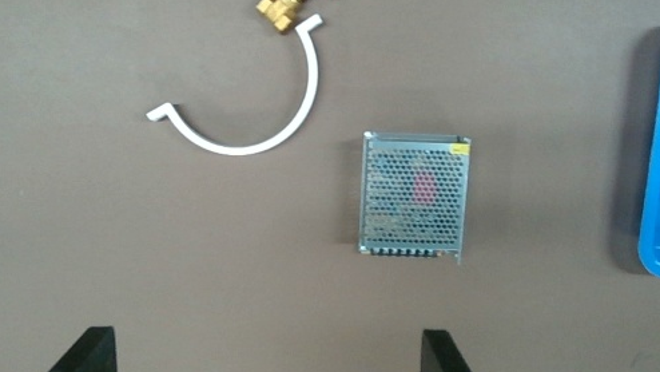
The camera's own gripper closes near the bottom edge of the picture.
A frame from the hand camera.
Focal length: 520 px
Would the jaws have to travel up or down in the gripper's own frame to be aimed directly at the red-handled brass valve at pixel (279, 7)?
up
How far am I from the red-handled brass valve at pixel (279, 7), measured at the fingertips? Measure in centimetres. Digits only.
40.1
